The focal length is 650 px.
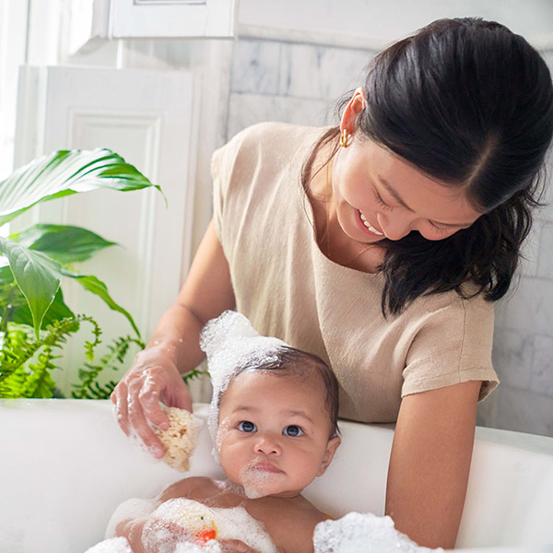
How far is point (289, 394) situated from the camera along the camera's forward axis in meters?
1.01

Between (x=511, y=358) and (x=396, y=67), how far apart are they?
90 centimetres

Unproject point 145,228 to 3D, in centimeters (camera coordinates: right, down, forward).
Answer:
(-32, -12, 158)

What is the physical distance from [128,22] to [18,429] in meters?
0.94

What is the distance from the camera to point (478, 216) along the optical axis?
0.82 metres

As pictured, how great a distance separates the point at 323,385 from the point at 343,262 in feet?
0.68

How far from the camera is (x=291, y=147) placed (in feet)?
3.95

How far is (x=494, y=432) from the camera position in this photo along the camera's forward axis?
1115mm

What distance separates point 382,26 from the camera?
4.89 feet

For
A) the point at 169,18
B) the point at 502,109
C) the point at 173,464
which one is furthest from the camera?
the point at 169,18

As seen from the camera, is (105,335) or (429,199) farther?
(105,335)

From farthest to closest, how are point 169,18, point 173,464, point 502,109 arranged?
1. point 169,18
2. point 173,464
3. point 502,109

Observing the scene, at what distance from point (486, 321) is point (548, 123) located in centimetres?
34

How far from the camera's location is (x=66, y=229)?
142cm

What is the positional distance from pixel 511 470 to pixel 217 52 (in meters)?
1.11

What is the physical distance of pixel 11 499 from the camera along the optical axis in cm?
104

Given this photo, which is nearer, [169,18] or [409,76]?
[409,76]

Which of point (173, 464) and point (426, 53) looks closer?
point (426, 53)

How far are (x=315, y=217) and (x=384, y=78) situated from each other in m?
0.37

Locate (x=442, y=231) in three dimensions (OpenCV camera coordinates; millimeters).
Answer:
(213, -57, 836)

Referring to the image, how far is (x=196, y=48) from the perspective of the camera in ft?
5.19

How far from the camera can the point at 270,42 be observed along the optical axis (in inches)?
60.6

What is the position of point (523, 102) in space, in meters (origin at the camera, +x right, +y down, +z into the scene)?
(0.27, -0.19, 0.72)
